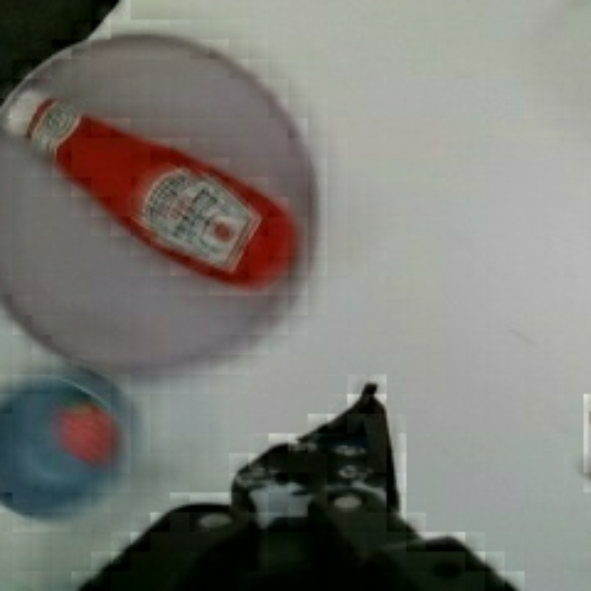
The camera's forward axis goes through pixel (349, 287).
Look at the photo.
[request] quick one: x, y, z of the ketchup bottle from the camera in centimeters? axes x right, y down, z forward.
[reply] [-10.0, -4.9, 51.5]
